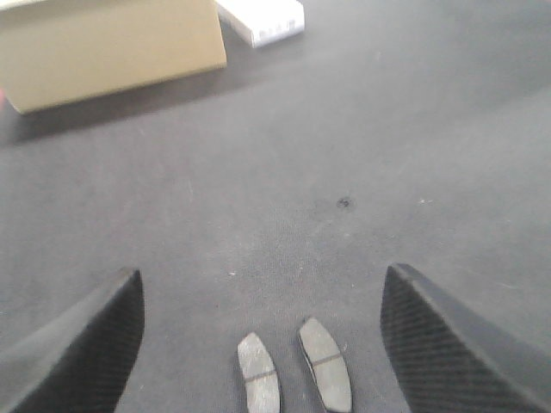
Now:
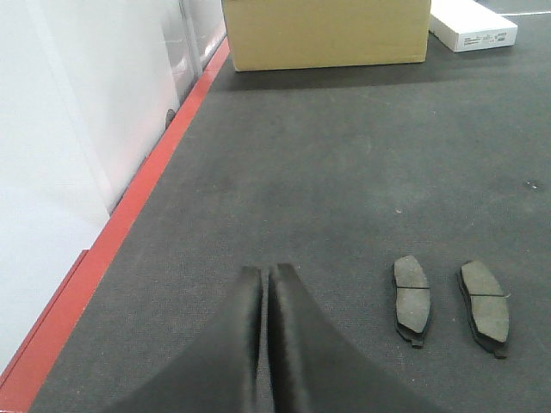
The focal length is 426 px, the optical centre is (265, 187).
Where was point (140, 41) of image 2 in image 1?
out of view
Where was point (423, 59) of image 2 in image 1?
[224, 64]
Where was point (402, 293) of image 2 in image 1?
[251, 388]
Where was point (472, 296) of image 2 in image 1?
[314, 365]
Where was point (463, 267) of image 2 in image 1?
[301, 331]
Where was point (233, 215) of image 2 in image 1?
[53, 336]
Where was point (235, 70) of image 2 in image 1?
[18, 114]
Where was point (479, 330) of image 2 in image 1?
[327, 406]
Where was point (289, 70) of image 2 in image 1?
[85, 99]
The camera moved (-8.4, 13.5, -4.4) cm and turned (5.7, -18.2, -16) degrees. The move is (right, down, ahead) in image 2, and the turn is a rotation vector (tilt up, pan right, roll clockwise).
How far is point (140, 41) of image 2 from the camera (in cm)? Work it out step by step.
In image 1: out of view, so can't triangulate
Depth by eye ≈ 80.1 cm
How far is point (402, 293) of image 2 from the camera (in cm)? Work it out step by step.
In image 1: (251, 388)
Lens distortion: small
Without the rotation = (251, 388) rotated by (-5.7, 18.2, 16) degrees = (324, 454)
Disparity in y = 454 - 293 = 161 px
Pixels from centre = 454 - 187 = 267 px
Depth = (focal length × move down - pixels from centre × move ahead) / disparity = (426 × 13.5 - 267 × (-4.4)) / 161 = (5751 - (-1174.8)) / 161 = 6925.8 / 161 = 43.0 cm
